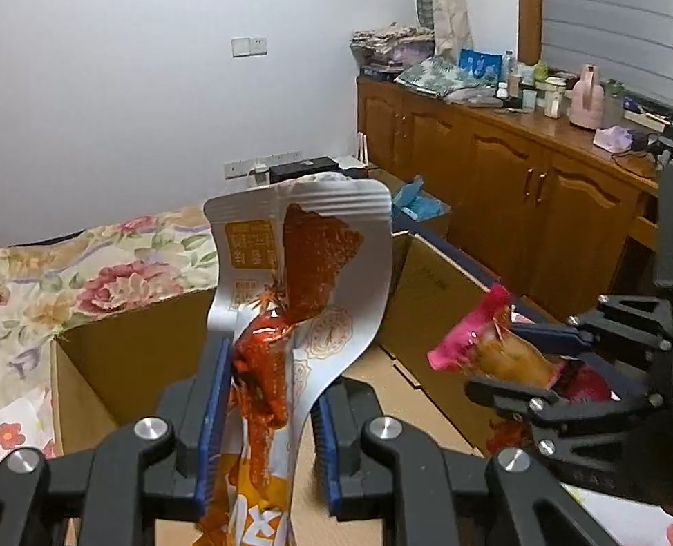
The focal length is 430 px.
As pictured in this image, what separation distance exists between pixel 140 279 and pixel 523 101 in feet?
5.13

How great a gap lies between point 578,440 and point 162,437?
0.542ft

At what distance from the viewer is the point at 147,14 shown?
4.592 feet

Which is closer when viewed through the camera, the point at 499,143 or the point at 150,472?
the point at 150,472

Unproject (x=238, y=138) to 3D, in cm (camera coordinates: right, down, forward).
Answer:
(-46.7, -65.0, 193.5)

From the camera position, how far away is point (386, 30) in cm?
187.6

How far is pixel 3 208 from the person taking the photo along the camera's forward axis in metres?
1.48

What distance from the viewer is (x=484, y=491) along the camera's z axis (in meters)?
0.07

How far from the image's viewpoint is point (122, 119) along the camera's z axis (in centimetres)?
159.6

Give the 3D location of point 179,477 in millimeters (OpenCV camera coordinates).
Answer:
(-28, 39, 69)

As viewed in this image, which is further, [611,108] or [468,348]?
[611,108]

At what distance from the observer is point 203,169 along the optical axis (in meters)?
1.93

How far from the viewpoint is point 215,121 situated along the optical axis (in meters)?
1.83

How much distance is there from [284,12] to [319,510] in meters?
1.99

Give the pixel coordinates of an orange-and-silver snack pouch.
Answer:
(281, 366)

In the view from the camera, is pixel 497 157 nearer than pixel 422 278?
No

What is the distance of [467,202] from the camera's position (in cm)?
169.7

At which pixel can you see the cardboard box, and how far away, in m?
(130, 352), 0.284 m

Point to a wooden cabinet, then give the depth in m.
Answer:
(515, 200), 1.453 m

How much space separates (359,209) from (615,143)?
1.42m
